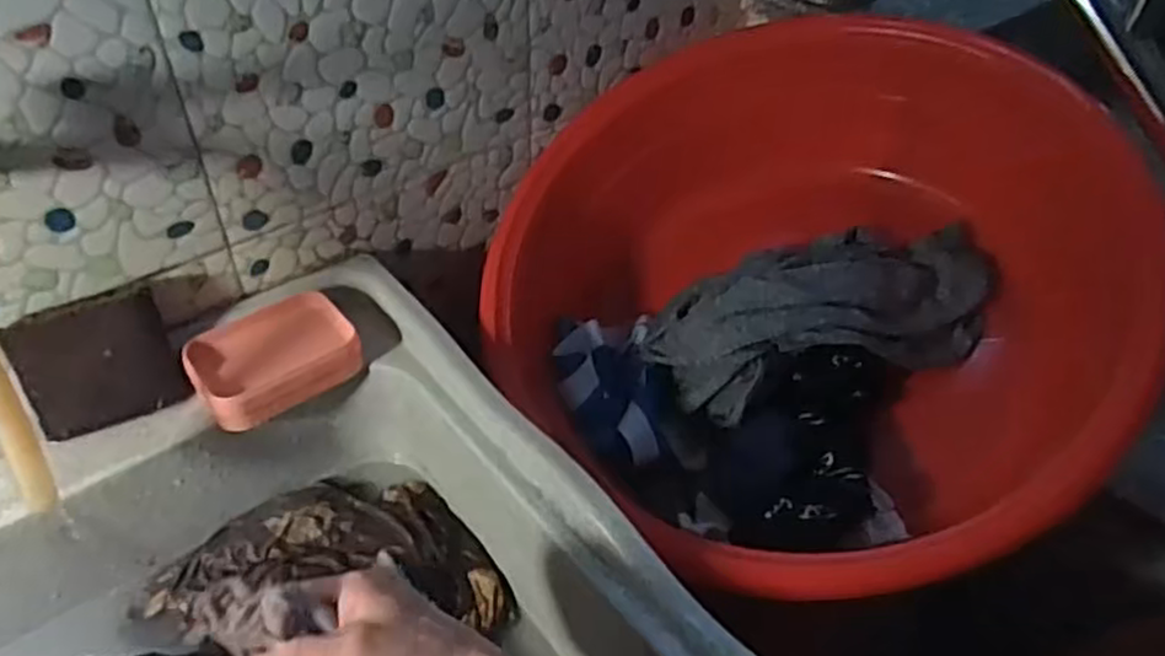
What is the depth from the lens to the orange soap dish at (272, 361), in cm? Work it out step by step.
Edge pixels: (198, 395), (348, 319)
Physical size across the view ≈ 13.5 cm
Size in the image = sqrt((348 - 198)^2 + (395 - 319)^2) = 168 px
Focal length ≈ 840 px
Depth = focal length * physical size / size in the image = 840 * 13.5 / 168 = 67.5 cm
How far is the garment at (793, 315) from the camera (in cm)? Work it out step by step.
Edge pixels: (645, 360), (996, 265)
Physical size across the view ≈ 33.1 cm
Size in the image = sqrt((996 - 645)^2 + (360 - 265)^2) = 364 px
Depth = focal length * physical size / size in the image = 840 * 33.1 / 364 = 76.4 cm
